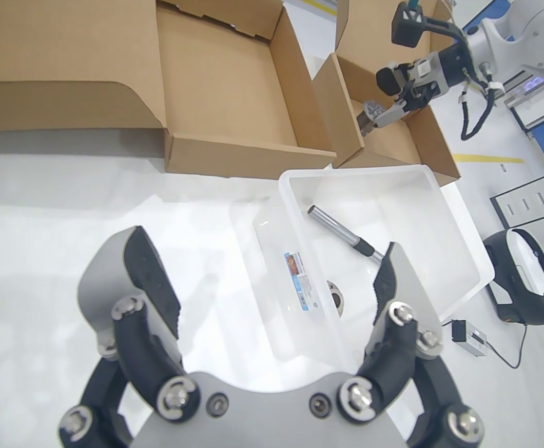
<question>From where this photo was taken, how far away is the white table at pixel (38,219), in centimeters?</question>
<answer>20.2 cm</answer>
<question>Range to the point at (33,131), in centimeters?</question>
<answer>22.4 cm</answer>
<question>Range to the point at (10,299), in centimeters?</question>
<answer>17.3 cm</answer>
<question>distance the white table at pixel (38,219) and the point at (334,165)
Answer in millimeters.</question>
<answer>403 mm</answer>
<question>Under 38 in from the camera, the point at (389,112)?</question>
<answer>yes</answer>
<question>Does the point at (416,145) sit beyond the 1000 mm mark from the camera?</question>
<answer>no</answer>
